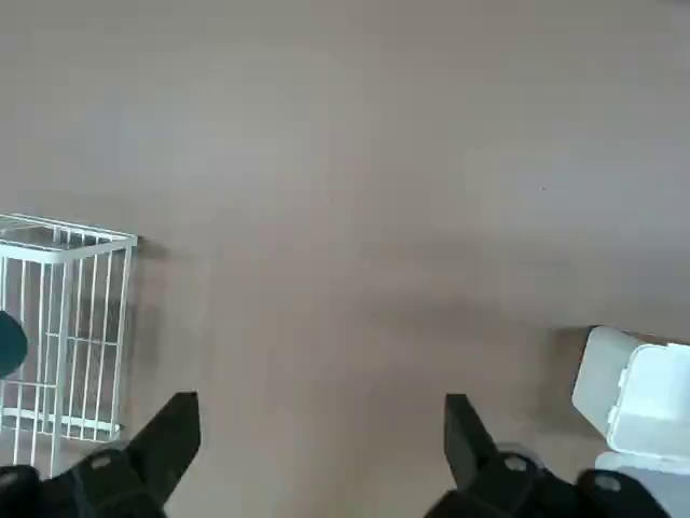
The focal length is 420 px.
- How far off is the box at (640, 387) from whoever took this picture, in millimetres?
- 607 millimetres
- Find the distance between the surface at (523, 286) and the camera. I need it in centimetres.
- 61.3 centimetres
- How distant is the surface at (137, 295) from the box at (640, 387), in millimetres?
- 749 millimetres
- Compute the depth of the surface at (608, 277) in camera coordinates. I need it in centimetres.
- 61.2 centimetres
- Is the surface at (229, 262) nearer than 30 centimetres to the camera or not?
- No
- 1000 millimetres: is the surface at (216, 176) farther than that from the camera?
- No
